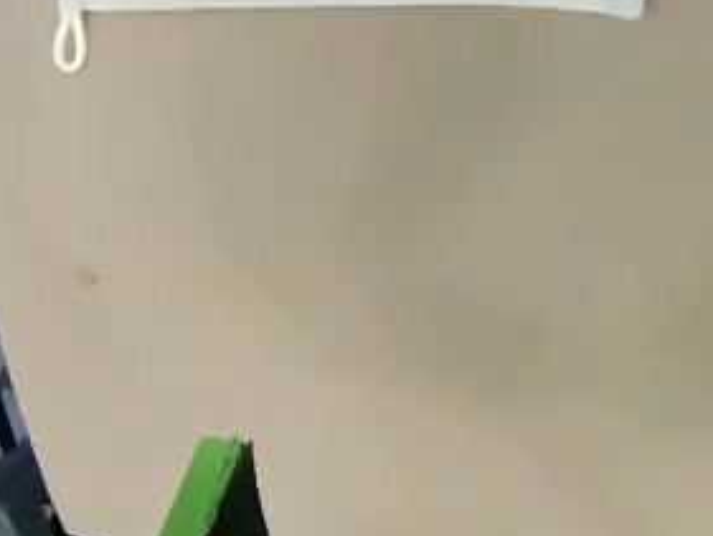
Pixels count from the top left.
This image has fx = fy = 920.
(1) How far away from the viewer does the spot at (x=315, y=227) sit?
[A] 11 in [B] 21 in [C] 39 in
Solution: [B] 21 in
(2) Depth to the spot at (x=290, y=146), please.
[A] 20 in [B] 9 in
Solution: [A] 20 in
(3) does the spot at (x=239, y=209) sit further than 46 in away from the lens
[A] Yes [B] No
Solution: [B] No
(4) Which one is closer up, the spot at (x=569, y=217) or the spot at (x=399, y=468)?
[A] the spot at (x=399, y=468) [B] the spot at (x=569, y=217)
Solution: [B] the spot at (x=569, y=217)
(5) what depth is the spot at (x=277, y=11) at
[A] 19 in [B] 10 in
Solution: [A] 19 in
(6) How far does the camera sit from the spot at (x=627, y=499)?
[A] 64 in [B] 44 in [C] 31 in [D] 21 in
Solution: [D] 21 in
